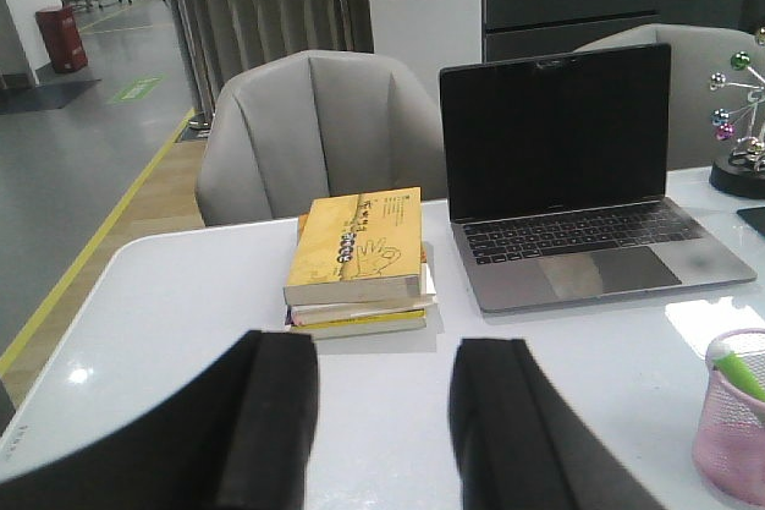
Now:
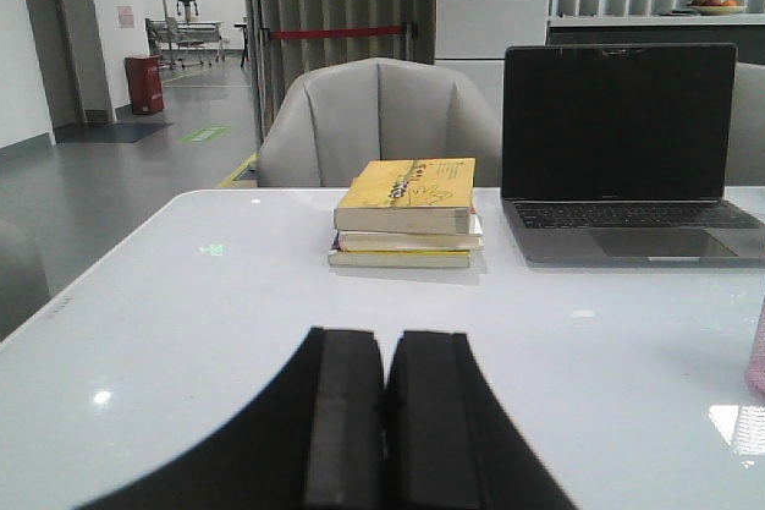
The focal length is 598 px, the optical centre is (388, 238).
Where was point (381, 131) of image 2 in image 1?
[322, 132]
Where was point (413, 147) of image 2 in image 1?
[357, 146]
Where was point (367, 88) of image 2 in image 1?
[301, 88]
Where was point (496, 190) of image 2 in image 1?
[444, 203]
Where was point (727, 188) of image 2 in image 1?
[669, 176]
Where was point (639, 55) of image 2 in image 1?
[575, 65]
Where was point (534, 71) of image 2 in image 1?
[470, 90]
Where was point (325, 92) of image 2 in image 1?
[257, 98]
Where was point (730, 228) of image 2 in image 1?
[673, 240]
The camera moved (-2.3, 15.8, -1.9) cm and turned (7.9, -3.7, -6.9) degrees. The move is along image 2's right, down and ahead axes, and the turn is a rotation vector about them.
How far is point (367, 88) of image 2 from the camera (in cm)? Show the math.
Match in image 1: (301, 88)
Lens distortion: small
Without the rotation = (301, 88) rotated by (-7.9, 3.7, 6.9) degrees = (355, 167)
Parallax in y = 167 - 88 = 79 px
Pixels from centre = 167 - 238 = -71 px
Depth = (focal length · move down - pixels from centre · move ahead) / parallax = (598 · 15.8 - (-71) · (-1.9)) / 79 = (9448.4 - 134.9) / 79 = 9313.5 / 79 = 117.9 cm
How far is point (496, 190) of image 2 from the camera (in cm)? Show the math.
Match in image 1: (444, 203)
Lens distortion: small
Without the rotation = (444, 203) rotated by (-7.9, 3.7, 6.9) degrees = (482, 295)
Parallax in y = 295 - 190 = 105 px
Pixels from centre = 295 - 238 = 57 px
Depth = (focal length · move down - pixels from centre · move ahead) / parallax = (598 · 15.8 - 57 · (-1.9)) / 105 = (9448.4 - (-108.3)) / 105 = 9556.7 / 105 = 91.0 cm
